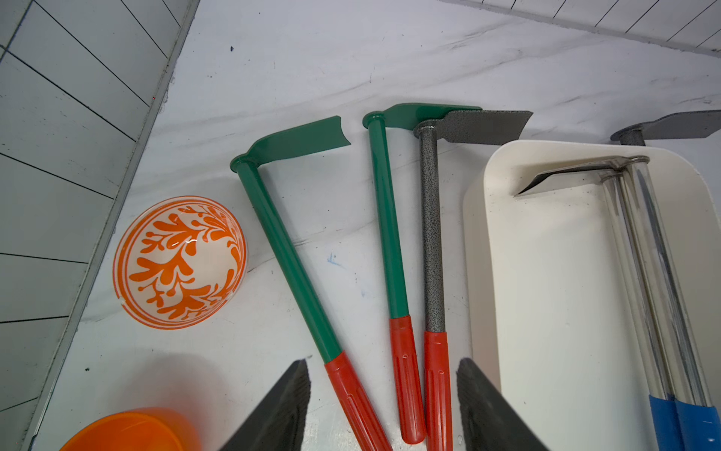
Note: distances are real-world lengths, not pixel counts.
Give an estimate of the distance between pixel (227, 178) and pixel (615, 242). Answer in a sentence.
They're about 48.6 centimeters apart.
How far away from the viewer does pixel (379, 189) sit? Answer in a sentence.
Pixel (379, 189) sits about 29.5 centimeters away.
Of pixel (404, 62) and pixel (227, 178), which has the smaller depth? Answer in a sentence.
It's pixel (227, 178).
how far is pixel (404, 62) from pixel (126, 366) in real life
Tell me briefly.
Estimated: 47.6 centimeters.
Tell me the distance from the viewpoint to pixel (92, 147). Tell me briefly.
29.3 centimeters or so.
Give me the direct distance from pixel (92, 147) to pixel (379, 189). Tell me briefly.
roughly 33.6 centimeters
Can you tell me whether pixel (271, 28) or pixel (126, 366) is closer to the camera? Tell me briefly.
Pixel (126, 366), it seems.
